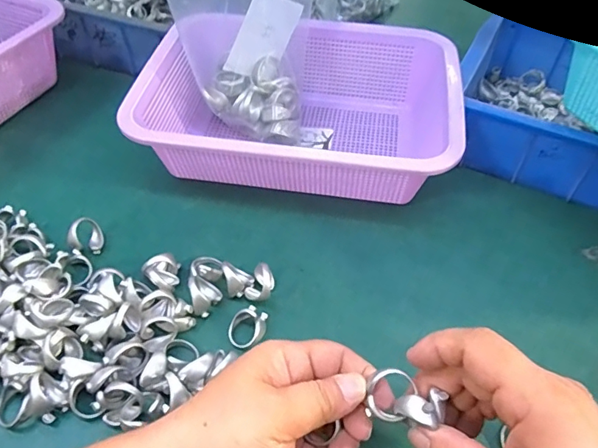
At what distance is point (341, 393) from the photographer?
9.47 inches

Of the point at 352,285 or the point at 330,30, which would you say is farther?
the point at 330,30

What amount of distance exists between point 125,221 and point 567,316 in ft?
1.143

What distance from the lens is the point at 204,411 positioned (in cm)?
22.0

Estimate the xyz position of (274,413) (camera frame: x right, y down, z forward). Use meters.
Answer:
(-0.011, 0.087, 0.217)

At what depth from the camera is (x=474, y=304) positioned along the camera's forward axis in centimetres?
34.2

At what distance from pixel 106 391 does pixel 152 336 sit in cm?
4.9

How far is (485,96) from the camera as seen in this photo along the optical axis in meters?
0.460

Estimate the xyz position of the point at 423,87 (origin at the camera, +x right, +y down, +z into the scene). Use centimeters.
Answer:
(11.8, -12.9, 44.7)

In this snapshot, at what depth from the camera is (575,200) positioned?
40.2 cm

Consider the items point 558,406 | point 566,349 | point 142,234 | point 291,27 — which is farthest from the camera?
point 291,27

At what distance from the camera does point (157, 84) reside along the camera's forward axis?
0.412 meters

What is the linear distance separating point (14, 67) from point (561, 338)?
0.519 metres

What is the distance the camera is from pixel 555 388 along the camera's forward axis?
189 mm

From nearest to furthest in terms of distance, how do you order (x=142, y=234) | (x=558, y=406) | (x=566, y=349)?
(x=558, y=406), (x=566, y=349), (x=142, y=234)

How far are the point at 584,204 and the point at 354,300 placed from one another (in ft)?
0.728

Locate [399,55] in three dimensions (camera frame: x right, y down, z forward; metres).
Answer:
(0.097, -0.163, 0.458)

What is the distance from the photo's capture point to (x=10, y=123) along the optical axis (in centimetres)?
47.2

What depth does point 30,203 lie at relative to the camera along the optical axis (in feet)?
1.313

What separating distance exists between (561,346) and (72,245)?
1.183ft

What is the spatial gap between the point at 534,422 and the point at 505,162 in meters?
0.276

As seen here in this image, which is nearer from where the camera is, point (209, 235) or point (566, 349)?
point (566, 349)
